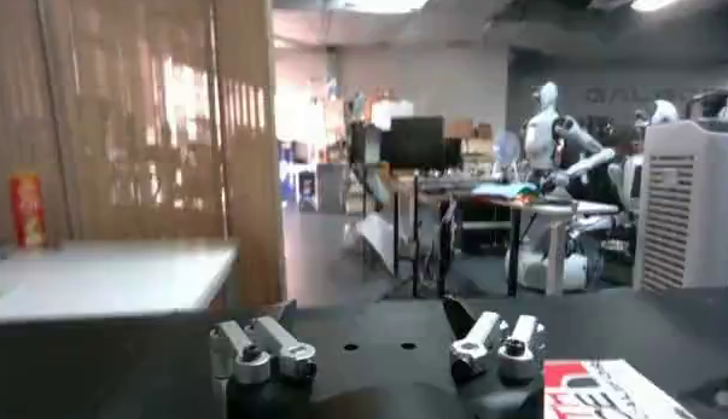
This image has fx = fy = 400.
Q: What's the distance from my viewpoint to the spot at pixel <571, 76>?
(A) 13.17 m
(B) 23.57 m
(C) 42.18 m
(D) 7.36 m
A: D
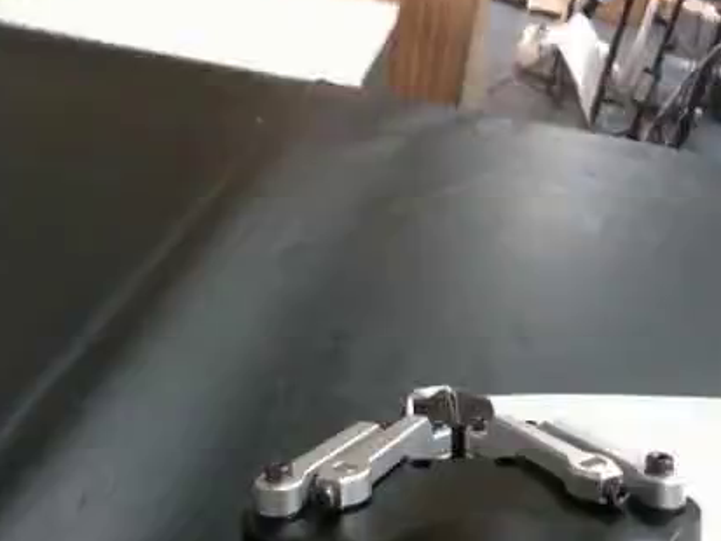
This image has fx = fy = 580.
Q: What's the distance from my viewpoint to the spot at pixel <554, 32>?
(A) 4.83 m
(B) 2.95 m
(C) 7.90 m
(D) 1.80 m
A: B
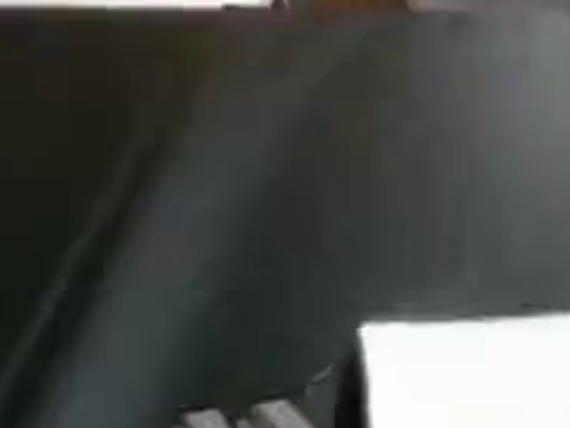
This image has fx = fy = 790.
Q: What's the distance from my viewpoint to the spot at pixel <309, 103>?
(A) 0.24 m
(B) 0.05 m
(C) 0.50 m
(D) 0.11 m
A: C
